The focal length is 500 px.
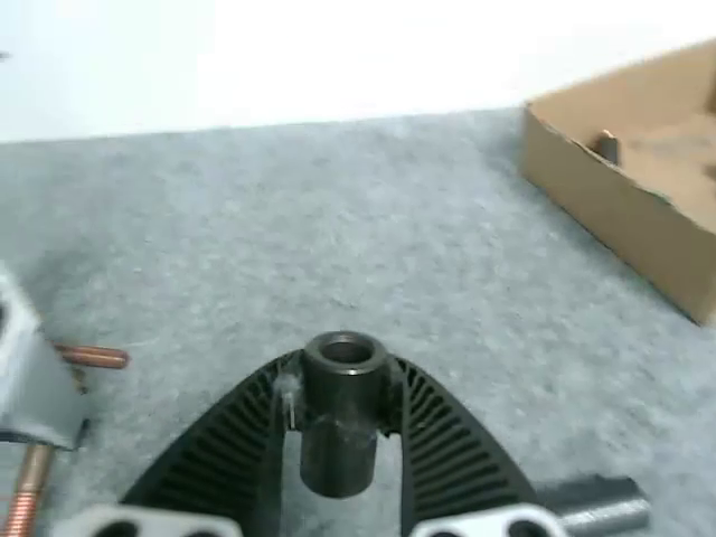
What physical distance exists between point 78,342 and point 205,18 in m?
0.256

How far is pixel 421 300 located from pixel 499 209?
0.293 feet

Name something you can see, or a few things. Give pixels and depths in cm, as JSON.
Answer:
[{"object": "dark sleeve", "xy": [337, 449], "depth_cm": 10.9}]

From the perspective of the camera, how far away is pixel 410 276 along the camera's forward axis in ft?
0.930

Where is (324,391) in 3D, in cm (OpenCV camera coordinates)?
(-0.9, 2.5, 10.4)

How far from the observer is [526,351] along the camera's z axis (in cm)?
23.7

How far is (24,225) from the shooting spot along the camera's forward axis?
373 mm

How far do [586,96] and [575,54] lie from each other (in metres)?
0.080

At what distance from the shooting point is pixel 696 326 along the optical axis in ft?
0.775

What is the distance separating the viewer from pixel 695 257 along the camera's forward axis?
0.222 meters

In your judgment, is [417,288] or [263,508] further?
[417,288]

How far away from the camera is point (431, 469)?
0.289 feet

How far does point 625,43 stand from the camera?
364 mm

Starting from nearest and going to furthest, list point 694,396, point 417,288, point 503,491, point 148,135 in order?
1. point 503,491
2. point 694,396
3. point 417,288
4. point 148,135

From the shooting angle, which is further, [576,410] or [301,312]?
[301,312]

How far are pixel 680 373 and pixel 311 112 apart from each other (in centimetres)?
32.9

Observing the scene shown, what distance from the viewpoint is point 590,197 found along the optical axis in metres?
0.276

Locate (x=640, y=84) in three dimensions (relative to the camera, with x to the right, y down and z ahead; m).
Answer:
(0.172, -0.118, 0.323)
